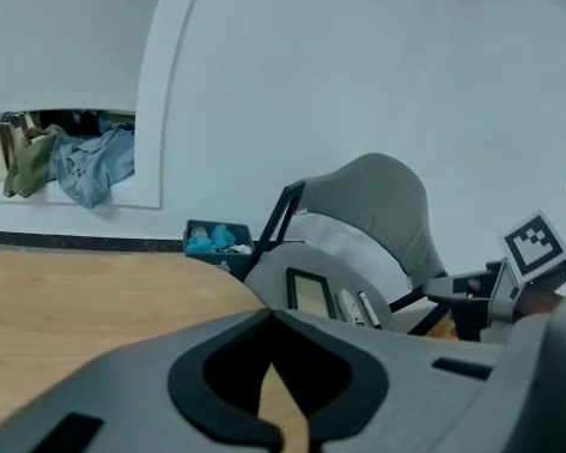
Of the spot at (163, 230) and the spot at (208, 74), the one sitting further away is the spot at (163, 230).
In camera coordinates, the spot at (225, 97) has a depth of fifty-one centimetres.
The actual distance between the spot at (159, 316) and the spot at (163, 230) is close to sixty centimetres.
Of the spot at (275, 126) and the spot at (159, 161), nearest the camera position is the spot at (159, 161).
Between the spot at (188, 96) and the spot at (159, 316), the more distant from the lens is the spot at (188, 96).
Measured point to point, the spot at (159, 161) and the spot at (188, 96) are twenty-five centimetres apart.
